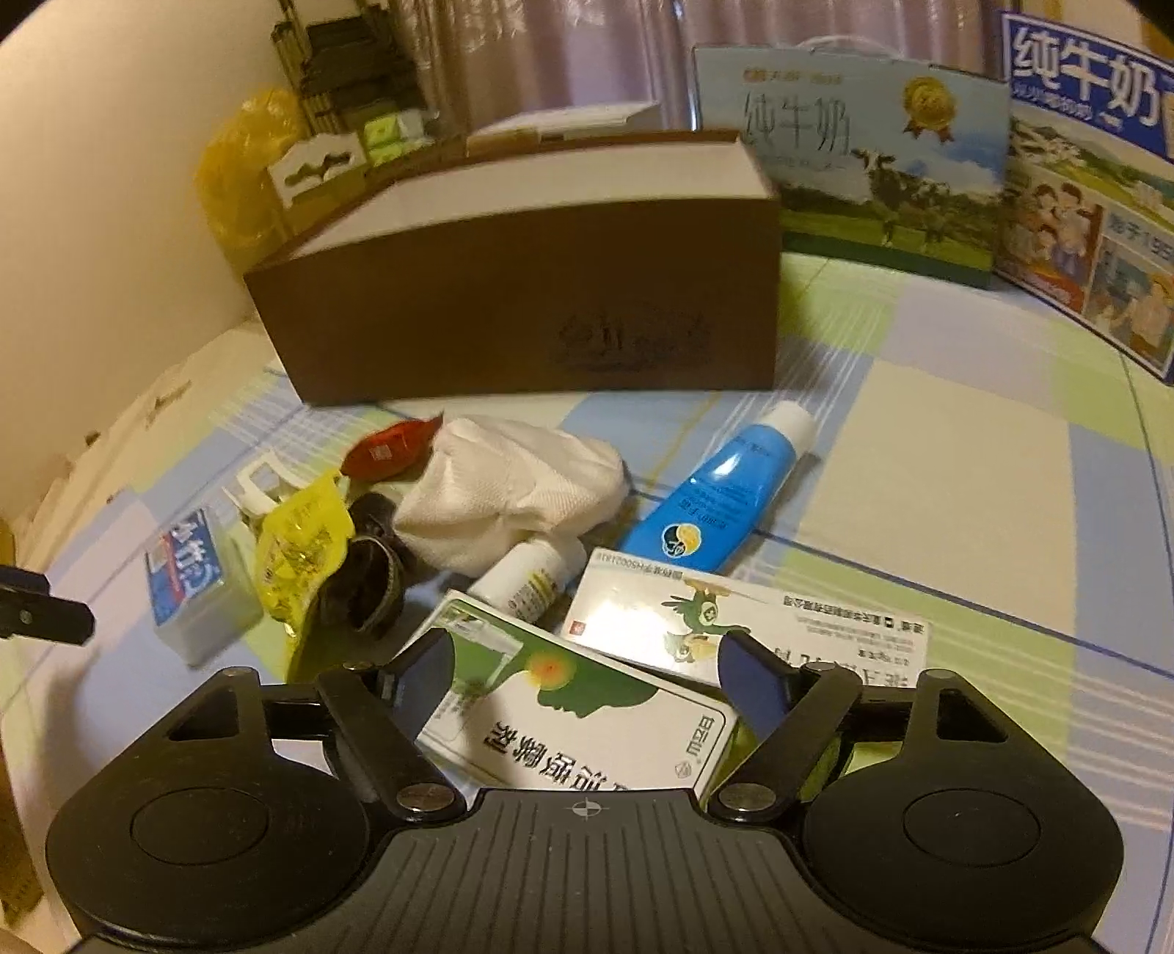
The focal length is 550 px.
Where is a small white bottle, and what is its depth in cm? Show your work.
Pixel: (536, 571)
Edges: (509, 551), (554, 599)
Size in pixels = sqrt((554 - 509)**2 + (599 - 551)**2) = 66 px
Actual size ~ 2.6 cm
Distance = focal length * actual size / size in pixels = 550 * 2.6 / 66 = 21.7 cm
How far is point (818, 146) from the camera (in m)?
0.364
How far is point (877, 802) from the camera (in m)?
0.052
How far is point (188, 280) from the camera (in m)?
1.253
